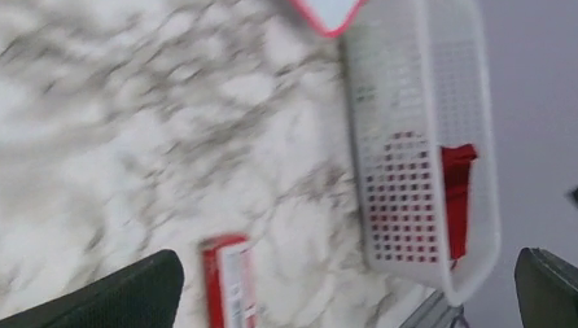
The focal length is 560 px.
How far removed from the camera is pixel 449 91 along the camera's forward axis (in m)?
0.730

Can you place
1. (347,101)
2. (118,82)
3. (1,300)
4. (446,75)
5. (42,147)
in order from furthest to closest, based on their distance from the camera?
(446,75), (347,101), (118,82), (42,147), (1,300)

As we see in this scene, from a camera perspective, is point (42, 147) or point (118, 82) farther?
point (118, 82)

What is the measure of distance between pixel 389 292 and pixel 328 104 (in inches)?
9.66

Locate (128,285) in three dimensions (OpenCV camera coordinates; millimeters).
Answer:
(-32, 25, 121)

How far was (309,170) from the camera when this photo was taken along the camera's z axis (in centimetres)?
52.6

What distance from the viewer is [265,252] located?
45.7cm

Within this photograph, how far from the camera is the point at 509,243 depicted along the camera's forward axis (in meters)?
0.834

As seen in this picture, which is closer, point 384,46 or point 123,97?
point 123,97

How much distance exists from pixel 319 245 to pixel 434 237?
11.3cm

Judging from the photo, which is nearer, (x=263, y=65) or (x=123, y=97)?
(x=123, y=97)

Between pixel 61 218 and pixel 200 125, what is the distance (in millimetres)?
124

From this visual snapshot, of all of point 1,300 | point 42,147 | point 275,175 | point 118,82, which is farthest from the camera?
point 275,175

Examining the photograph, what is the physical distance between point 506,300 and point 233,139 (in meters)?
0.615

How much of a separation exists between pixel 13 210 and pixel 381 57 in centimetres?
37.3

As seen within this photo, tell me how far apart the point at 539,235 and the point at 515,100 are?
20.9cm

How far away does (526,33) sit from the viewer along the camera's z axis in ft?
2.601

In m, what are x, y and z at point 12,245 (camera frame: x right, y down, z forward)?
(-0.130, 0.039, 0.287)

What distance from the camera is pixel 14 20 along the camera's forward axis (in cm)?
30.0

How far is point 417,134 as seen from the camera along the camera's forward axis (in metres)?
0.537

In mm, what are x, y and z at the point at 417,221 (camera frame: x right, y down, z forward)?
(129, 57, 547)

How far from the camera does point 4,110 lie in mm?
291

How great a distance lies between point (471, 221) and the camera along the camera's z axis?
2.314 ft
